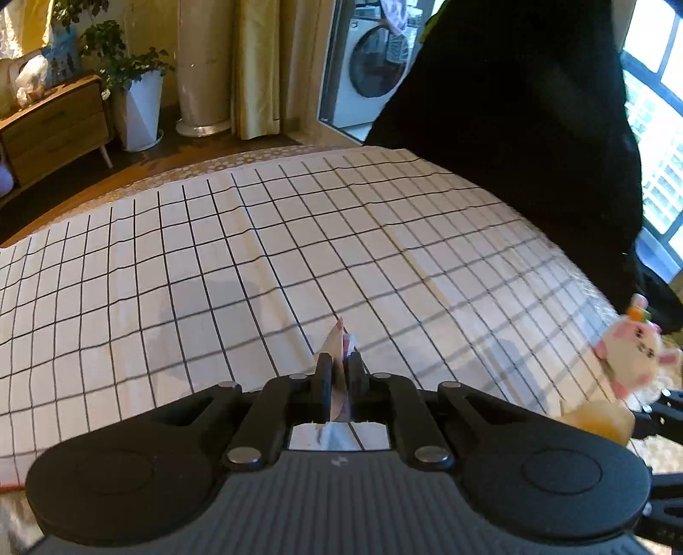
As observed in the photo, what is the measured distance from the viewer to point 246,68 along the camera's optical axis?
1120mm

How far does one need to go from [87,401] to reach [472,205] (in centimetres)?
57.6

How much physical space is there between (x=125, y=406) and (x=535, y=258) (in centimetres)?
55.2

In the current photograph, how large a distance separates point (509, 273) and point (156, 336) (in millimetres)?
430

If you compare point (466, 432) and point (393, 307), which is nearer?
point (466, 432)

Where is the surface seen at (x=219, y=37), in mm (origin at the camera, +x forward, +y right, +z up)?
(1039, -536, 1106)

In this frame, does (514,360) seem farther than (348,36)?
No

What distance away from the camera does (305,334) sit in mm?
297

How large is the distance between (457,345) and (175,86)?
5.890ft

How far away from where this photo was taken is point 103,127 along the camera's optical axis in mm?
1012

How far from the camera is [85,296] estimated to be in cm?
27.6

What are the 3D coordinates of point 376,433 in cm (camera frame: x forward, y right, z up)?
(24.7, 3.1, -12.6)

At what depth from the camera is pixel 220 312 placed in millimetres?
297

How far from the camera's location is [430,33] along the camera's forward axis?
0.53 meters

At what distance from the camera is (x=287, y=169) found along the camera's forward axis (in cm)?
46.3

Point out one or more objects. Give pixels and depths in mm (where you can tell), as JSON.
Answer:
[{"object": "white black-grid tablecloth", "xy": [264, 265], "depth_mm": 342}, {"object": "pink-white plush", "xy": [629, 357]}]

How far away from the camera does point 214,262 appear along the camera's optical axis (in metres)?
0.33

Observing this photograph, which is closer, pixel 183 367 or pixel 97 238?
pixel 183 367
